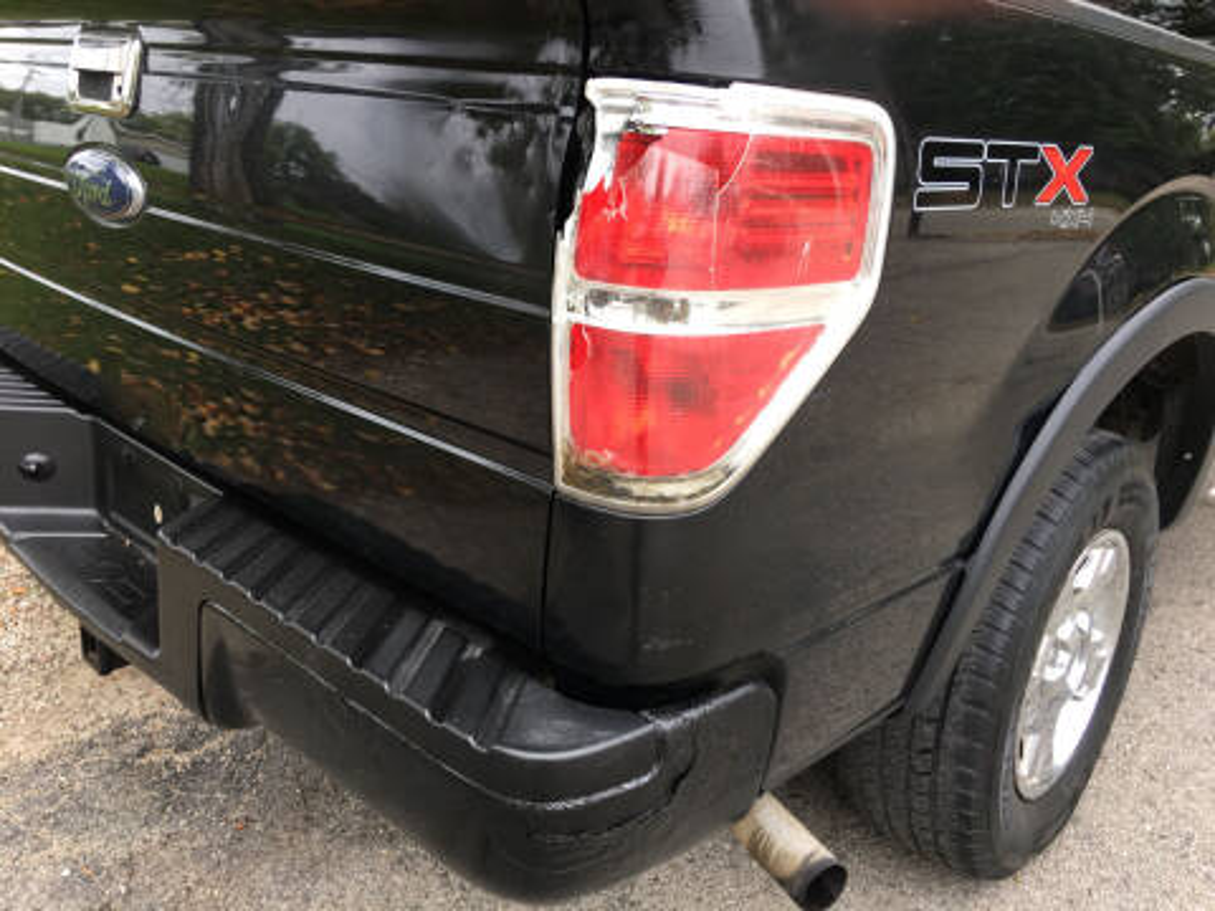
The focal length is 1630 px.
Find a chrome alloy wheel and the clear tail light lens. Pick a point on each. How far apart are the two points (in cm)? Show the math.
Chrome alloy wheel: at (1071, 661), depth ≈ 270.1 cm
Clear tail light lens: at (710, 282), depth ≈ 177.2 cm
Offset in the image plane ≈ 84.4 cm
Depth offset = 270.1 − 177.2 = 92.9 cm
Distance = √(offset in the image plane² + depth offset²) = √(84.4² + 92.9²) = 125.5 cm
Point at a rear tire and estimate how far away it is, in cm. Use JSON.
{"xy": [993, 687], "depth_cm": 237.1}
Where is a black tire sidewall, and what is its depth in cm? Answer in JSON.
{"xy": [1064, 547], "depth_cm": 239.3}
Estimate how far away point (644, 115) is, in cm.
173.3
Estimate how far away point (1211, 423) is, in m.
2.990
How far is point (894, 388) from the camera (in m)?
1.981
